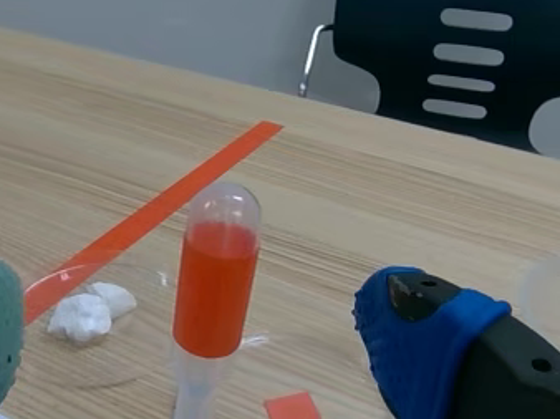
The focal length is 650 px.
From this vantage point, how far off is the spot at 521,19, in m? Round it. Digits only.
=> 1.04
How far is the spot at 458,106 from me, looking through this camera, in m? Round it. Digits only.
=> 1.19
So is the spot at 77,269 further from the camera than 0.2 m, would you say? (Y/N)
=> Y
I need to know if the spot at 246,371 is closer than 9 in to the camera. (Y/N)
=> N
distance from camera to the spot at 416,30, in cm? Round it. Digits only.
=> 108
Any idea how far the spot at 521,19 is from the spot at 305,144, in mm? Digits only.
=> 696
